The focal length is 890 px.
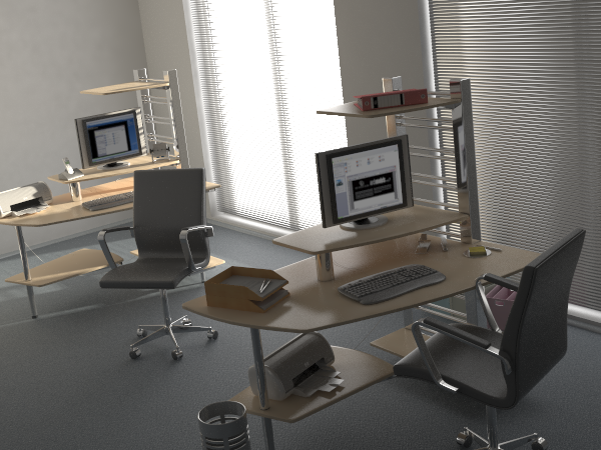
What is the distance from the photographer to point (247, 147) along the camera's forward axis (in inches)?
297

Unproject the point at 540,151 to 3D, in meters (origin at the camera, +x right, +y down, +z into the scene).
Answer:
(1.39, -0.43, 5.18)

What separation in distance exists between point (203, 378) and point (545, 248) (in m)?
2.14

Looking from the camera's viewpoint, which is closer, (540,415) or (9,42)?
(540,415)

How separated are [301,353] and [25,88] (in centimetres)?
458

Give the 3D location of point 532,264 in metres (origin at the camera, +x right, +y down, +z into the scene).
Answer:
(0.83, 0.14, 3.25)

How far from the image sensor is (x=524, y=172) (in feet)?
17.4

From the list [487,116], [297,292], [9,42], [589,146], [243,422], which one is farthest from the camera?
[9,42]

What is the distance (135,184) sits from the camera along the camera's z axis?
5616 millimetres

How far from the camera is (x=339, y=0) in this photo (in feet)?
19.9

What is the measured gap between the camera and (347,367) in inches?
171

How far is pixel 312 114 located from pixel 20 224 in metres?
2.30

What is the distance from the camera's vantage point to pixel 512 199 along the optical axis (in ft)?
17.9

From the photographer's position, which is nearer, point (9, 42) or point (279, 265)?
point (279, 265)

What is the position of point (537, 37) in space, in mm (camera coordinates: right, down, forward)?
(1330, -1055, 4985)

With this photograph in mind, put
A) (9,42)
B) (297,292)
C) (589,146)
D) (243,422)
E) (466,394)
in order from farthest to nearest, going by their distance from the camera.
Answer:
(9,42)
(589,146)
(297,292)
(243,422)
(466,394)

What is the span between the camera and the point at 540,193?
5.27 meters

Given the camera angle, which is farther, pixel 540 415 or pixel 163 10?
pixel 163 10

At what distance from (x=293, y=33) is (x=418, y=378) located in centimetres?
368

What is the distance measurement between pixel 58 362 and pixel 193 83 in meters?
3.21

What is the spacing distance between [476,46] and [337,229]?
1.66m

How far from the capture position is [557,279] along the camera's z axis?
348 centimetres

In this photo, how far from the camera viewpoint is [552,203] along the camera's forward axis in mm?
5224
